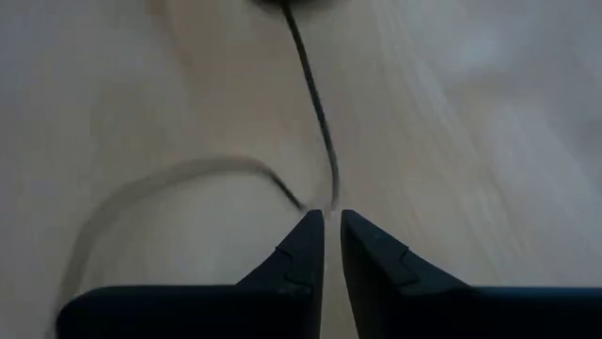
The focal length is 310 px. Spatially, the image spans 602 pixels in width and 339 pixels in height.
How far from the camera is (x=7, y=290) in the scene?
0.384ft

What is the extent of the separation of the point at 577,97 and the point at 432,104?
0.264 ft

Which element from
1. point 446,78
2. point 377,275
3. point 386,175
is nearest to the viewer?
point 377,275

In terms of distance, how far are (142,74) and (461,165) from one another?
167 millimetres

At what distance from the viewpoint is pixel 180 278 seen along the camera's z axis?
0.121 metres

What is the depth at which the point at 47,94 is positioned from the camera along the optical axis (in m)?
0.152

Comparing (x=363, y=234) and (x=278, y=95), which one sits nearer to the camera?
(x=363, y=234)

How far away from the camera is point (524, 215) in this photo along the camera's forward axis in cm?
13.5

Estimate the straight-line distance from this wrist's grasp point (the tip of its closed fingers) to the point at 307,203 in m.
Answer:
0.027

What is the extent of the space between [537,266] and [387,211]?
0.066 metres

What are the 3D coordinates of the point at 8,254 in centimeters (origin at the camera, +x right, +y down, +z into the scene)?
(-11.9, 3.4, 12.2)

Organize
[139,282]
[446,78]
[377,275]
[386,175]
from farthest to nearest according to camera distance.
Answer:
1. [446,78]
2. [386,175]
3. [139,282]
4. [377,275]

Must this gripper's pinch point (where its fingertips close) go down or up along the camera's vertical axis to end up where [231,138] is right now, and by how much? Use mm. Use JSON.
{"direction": "up", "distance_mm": 34}

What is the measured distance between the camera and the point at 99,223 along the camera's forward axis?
128 millimetres

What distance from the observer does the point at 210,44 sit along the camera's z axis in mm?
169

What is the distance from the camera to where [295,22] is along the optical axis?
0.582 feet

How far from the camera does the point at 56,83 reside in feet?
0.510

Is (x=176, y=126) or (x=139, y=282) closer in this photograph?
(x=139, y=282)

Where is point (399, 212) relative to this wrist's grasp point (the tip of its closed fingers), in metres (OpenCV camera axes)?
(0.031, 0.000, 0.025)

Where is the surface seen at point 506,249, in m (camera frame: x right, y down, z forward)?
(0.086, 0.033, 0.129)

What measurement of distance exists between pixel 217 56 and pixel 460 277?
15.9cm

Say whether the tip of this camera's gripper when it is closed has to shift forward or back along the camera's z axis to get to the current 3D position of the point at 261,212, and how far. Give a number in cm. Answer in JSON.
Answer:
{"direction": "forward", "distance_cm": 2.3}

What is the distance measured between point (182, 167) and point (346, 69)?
9.8 cm

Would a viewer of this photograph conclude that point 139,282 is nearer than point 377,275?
No

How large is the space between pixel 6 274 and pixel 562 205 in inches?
9.30

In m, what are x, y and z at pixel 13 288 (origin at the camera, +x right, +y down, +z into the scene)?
(-0.112, 0.045, 0.117)

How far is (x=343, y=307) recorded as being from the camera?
0.119 m
